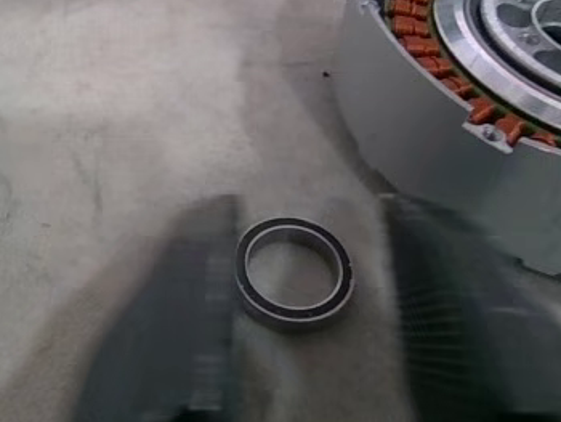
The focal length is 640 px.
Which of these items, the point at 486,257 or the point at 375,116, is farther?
the point at 375,116

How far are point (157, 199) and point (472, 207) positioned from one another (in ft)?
0.17

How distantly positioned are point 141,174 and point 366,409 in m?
0.05

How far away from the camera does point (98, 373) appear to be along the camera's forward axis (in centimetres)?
6.4

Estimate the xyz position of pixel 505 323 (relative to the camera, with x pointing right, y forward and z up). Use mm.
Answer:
(24, 69, -12)

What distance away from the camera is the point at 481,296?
7.3 cm

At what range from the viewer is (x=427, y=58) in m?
0.11

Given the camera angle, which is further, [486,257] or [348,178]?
[348,178]

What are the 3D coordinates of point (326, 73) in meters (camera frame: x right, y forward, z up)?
(0.010, 0.135, 0.030)

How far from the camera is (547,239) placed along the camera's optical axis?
0.345ft

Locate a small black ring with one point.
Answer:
(297, 273)

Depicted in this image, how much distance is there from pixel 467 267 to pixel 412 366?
0.066 feet

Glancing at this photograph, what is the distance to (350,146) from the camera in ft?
0.41

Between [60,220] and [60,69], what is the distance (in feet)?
0.12

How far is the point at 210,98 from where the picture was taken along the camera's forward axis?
0.12 meters

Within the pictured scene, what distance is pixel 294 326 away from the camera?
97 mm

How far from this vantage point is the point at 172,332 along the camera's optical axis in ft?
0.22
